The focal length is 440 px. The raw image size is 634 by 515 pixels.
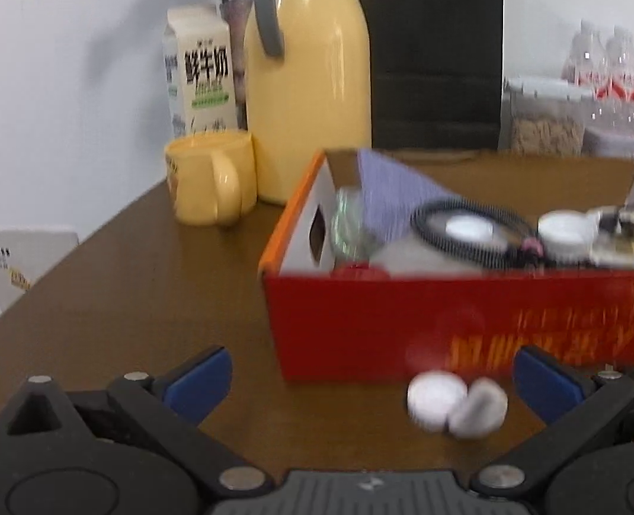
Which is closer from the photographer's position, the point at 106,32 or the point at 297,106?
the point at 297,106

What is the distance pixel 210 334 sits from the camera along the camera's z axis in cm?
28.3

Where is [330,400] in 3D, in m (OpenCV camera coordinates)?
(0.006, 0.075, 0.224)

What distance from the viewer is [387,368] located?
220mm

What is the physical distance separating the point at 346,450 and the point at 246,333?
113mm

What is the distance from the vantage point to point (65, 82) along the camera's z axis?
2.376 ft

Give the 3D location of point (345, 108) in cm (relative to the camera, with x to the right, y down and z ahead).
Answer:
(2.8, -15.5, 44.4)

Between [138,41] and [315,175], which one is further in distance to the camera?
[138,41]

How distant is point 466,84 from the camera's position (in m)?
0.515

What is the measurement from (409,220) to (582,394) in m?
0.202

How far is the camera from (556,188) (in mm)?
383

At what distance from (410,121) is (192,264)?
346 millimetres

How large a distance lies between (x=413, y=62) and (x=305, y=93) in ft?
0.619

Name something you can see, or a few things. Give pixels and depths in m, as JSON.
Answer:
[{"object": "box", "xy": [525, 312], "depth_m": 0.193}, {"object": "bench", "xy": [98, 294], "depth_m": 0.336}]

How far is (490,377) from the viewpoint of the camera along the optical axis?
0.713ft

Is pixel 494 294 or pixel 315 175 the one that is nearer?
pixel 494 294

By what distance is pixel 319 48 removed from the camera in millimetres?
404

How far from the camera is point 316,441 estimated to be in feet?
0.657
